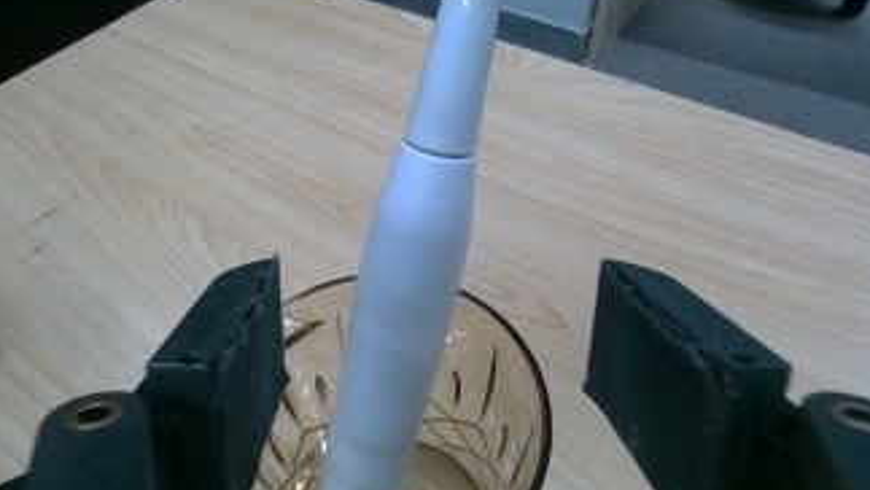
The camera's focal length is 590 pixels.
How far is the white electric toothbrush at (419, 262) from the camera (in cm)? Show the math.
Physical size ≈ 2.2 cm
Edge pixels: (363, 250), (461, 272)
Size in the image = √((461 - 363)² + (272 - 250)²) = 100 px
Distance = focal length · physical size / size in the image = 590 · 2.2 / 100 = 13.0 cm
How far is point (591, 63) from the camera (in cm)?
135.2
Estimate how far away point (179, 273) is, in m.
0.287
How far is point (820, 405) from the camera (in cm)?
6.6
